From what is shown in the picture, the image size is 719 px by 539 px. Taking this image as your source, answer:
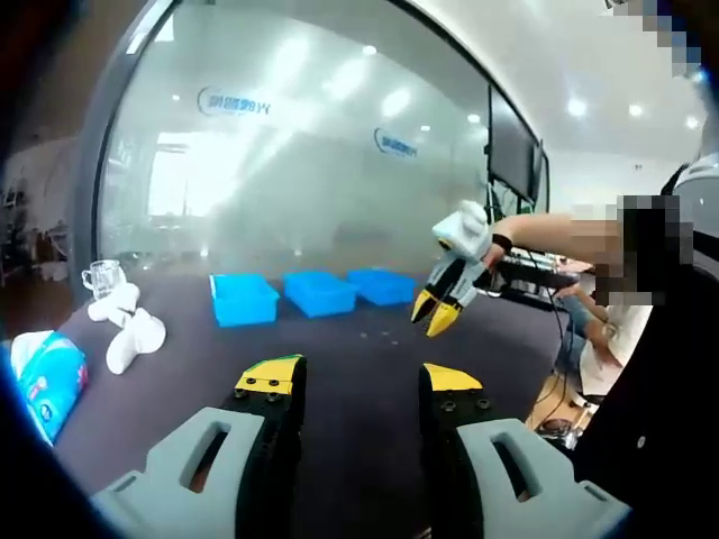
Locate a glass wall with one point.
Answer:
(292, 168)

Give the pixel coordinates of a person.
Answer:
(663, 337)

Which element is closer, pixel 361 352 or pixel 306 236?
pixel 361 352

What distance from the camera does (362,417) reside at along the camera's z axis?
8.13 inches

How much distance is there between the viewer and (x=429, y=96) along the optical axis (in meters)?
0.952

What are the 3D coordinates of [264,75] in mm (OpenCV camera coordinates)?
(-319, -589, 524)

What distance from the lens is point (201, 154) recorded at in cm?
49.1

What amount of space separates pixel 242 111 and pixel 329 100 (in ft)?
1.012

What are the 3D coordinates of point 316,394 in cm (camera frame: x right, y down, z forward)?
(-5.6, 15.0, 23.4)

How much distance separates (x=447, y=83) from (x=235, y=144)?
119.6 centimetres

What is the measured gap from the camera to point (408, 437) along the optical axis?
17.9 centimetres

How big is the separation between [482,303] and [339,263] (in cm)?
50.4

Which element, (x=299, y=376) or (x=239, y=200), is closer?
(x=299, y=376)

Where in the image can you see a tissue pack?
(45, 376)

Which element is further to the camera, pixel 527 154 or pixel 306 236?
pixel 527 154

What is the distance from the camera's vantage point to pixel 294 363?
0.323 ft

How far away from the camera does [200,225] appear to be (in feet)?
1.766

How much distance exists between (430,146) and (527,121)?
1926 millimetres

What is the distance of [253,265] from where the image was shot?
66.0cm

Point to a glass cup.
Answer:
[101,275]

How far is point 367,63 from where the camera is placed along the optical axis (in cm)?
72.0
